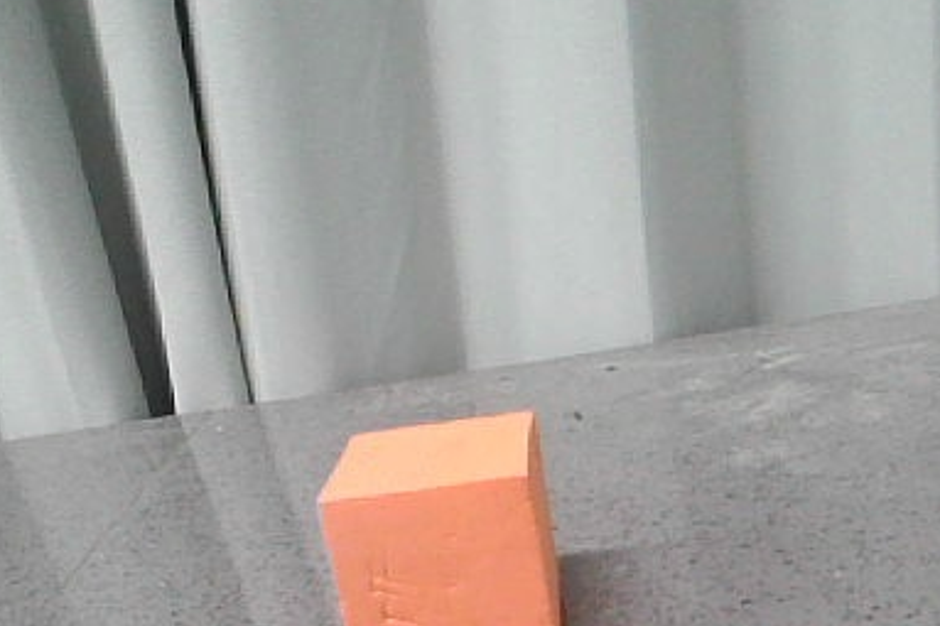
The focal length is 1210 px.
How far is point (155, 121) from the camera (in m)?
0.62
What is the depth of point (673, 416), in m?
0.55
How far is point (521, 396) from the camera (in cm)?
61.2
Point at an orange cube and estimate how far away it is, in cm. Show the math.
Position in the image: (433, 509)
Edge pixels: (333, 567), (550, 536)
Size in pixels = sqrt((550 - 333)^2 + (567 - 536)^2) = 219 px
True size: about 6.2 cm
Distance = focal length * true size / size in pixels = 1210 * 6.2 / 219 = 34.3 cm
